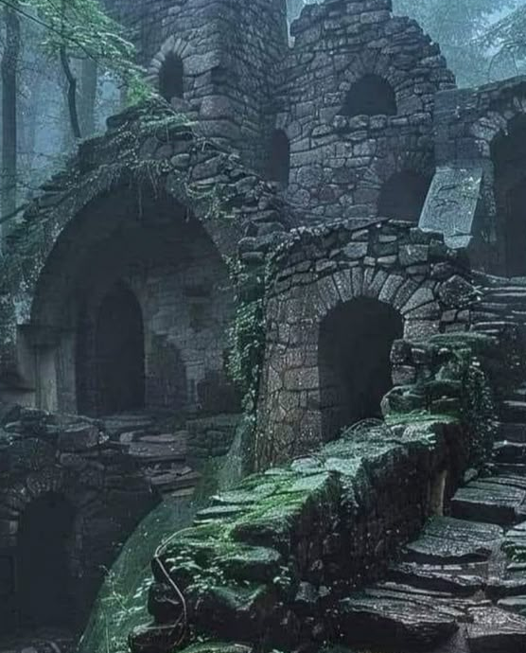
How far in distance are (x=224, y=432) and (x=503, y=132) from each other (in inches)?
276

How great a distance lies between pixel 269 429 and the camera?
8.66 metres

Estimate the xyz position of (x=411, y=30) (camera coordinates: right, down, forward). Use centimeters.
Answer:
(274, -547, 1508)

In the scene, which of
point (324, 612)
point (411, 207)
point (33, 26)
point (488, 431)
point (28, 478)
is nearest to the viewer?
point (324, 612)

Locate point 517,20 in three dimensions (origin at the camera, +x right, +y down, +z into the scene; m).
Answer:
(6.74, -8.09, 21.45)

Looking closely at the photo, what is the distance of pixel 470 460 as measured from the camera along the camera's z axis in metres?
6.16

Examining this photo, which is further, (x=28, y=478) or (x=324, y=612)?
(x=28, y=478)

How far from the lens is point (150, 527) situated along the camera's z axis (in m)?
9.65

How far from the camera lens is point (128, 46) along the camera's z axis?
12.6m

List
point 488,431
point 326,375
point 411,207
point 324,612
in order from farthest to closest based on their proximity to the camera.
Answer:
point 411,207
point 326,375
point 488,431
point 324,612

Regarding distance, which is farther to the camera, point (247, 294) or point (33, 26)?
point (33, 26)

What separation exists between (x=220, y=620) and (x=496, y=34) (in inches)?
858

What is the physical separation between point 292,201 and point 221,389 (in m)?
4.19

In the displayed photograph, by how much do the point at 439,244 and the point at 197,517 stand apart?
15.7 ft

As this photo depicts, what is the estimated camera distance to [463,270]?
7.94 m

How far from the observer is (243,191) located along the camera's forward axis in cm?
1148

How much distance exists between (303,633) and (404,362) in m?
3.65

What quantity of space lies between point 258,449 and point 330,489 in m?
4.85

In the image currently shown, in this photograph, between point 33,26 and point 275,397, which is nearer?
point 275,397

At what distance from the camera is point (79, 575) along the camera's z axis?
33.7ft

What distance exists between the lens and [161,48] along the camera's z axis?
16768 mm

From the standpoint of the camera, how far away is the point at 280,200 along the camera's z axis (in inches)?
450

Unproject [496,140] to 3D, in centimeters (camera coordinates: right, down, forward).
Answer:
(406, -323, 1417)
